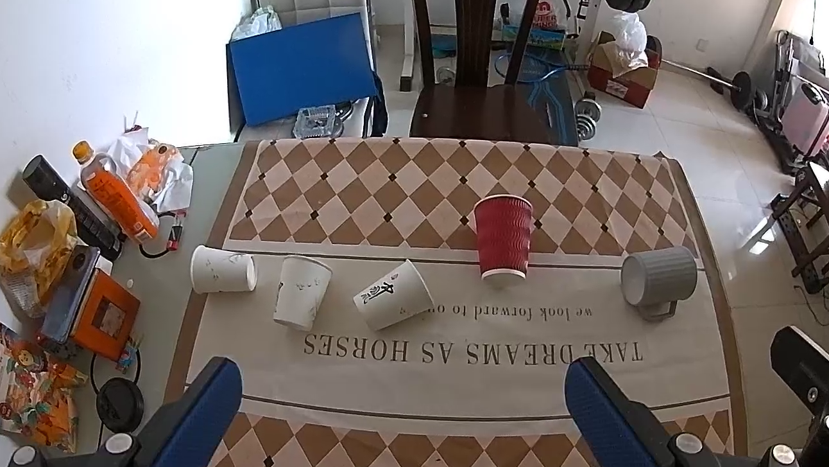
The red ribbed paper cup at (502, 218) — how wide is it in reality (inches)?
3 inches
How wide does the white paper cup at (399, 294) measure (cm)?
6 centimeters
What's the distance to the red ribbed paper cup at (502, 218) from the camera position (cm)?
53 centimeters
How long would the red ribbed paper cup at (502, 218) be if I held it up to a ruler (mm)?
125 millimeters
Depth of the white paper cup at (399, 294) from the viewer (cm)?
50 centimeters
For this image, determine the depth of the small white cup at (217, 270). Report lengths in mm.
529 millimeters
